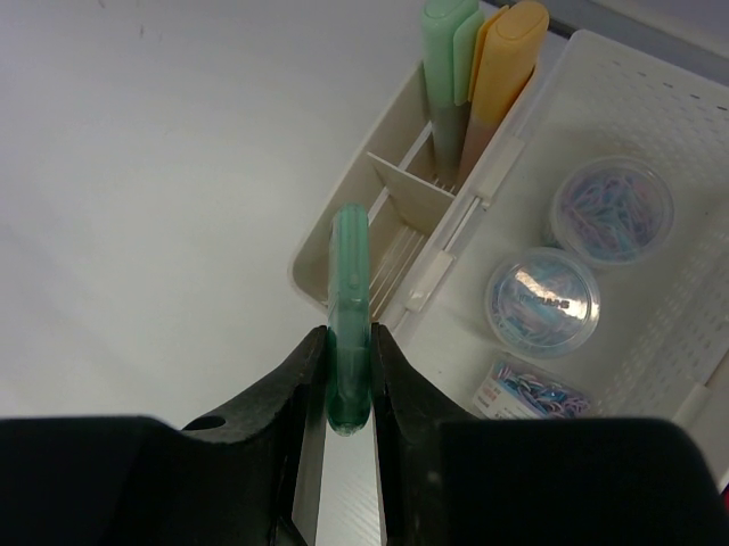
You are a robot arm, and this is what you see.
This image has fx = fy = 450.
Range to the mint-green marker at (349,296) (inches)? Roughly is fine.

5 inches.

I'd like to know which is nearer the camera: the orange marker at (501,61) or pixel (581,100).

The orange marker at (501,61).

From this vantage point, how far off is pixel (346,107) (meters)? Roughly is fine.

0.33 meters.

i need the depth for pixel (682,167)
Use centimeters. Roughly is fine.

24 centimeters.

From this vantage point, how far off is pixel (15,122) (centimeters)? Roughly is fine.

40 centimeters.

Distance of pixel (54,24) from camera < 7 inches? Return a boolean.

False

